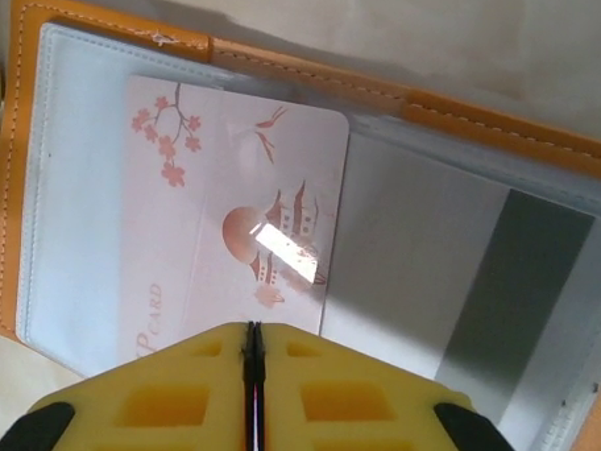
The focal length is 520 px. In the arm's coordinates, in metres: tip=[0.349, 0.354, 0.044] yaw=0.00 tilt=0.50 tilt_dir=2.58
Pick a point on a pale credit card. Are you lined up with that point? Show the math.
Pale credit card: at (233, 173)
Spot straight below the gripper: (300, 293)
Error right in the picture ≈ -0.015 m
Error up in the picture ≈ 0.026 m
Picture right, in the arm's axes = (cos(yaw), sin(yaw)) = (cos(0.00), sin(0.00)) = (1.000, 0.000)
Picture up, in the arm's axes = (-sin(yaw), cos(yaw)) = (0.000, 1.000)
Move = error right × picture right + error up × picture up = -0.015 × (1.000, 0.000) + 0.026 × (0.000, 1.000) = (-0.015, 0.026) m
New position = tip + move = (0.349, 0.354) + (-0.015, 0.026) = (0.334, 0.380) m
Length of the move = √((-0.015)² + 0.026²) = 0.030 m
Lined up (within 0.02 m)? 0.030 ≥ 0.02, so no
